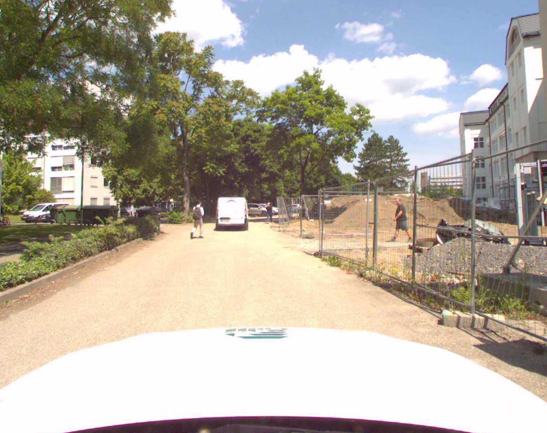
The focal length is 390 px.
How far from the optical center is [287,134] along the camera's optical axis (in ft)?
102

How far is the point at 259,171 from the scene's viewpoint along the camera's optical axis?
4229cm

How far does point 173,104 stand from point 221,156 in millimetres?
5575

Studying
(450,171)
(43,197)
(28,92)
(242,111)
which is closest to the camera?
(450,171)

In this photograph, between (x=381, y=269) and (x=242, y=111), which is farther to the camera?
(x=242, y=111)

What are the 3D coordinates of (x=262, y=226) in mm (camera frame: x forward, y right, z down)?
(27310, -876, 642)

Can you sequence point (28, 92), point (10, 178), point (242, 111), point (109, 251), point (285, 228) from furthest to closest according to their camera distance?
point (10, 178), point (242, 111), point (285, 228), point (109, 251), point (28, 92)

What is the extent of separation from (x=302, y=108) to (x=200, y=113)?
7366mm

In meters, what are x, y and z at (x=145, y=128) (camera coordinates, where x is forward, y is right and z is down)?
(14.51, -5.03, -3.37)

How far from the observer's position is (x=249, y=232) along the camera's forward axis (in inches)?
851

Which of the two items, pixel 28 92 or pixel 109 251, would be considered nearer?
pixel 28 92

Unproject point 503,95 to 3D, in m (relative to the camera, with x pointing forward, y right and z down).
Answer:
(65.30, 38.03, -20.05)

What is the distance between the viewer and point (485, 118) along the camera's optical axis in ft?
259

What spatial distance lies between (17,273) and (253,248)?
850cm

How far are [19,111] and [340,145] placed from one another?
21057 millimetres

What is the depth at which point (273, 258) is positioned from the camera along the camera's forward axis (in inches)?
451

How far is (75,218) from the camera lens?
25146 millimetres

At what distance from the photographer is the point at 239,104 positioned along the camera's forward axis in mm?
30701

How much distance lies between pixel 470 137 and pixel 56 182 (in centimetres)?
7645

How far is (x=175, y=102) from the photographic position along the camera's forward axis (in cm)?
2695

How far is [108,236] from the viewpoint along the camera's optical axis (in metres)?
11.2

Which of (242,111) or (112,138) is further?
(242,111)

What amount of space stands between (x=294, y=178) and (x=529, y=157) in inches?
2470
